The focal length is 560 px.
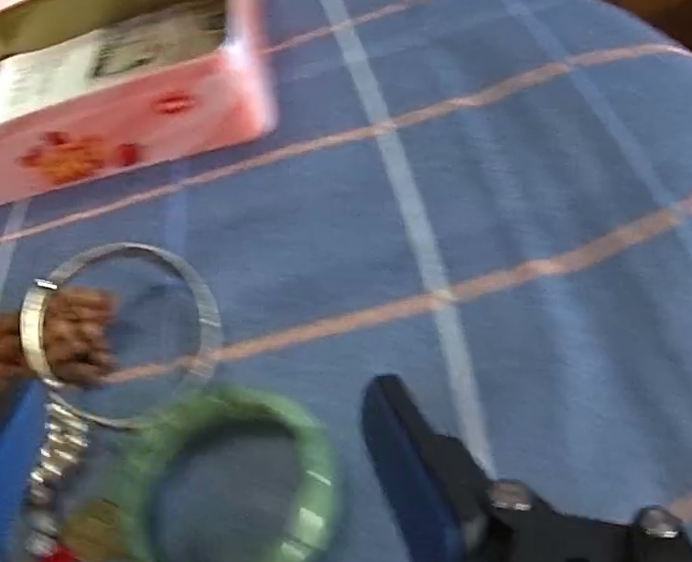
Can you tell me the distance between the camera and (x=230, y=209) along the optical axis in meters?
0.22

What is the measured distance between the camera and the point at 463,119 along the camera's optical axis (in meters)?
0.23

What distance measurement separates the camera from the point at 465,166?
0.697ft

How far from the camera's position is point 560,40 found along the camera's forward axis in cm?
23.9

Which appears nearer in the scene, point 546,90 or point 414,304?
point 414,304

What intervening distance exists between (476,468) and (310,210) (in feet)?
0.48

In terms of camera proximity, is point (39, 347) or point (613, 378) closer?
point (613, 378)

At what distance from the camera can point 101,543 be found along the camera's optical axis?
148mm

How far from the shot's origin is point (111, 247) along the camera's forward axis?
0.22 meters

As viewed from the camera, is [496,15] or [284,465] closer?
[284,465]

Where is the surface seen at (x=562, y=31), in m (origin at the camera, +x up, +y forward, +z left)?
(0.116, 0.243, -0.114)

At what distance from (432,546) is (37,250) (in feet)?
0.74

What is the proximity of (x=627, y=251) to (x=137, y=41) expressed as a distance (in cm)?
30.2

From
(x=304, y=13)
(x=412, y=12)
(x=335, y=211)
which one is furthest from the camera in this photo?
(x=304, y=13)

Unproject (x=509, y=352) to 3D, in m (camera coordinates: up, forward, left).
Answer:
(-0.022, 0.165, -0.050)

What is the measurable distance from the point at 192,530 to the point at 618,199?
17.8 cm

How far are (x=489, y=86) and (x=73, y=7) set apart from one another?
0.899ft

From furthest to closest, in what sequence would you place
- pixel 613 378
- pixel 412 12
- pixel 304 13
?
pixel 304 13, pixel 412 12, pixel 613 378

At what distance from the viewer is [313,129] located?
0.24 meters

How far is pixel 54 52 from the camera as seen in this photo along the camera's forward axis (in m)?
0.33

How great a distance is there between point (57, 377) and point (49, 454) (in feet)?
0.10

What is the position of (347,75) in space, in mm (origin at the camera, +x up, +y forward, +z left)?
(99, 261, -4)

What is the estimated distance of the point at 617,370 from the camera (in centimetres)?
15.1
